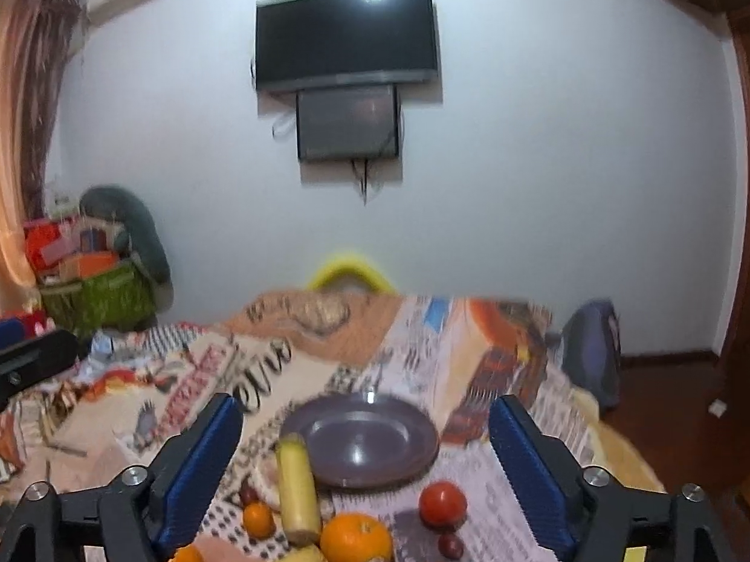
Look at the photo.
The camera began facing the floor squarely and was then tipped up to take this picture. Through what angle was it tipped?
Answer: 74°
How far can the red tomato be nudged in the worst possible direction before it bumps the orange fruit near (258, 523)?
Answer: 14.0 centimetres
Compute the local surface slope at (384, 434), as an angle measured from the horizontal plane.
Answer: 3°
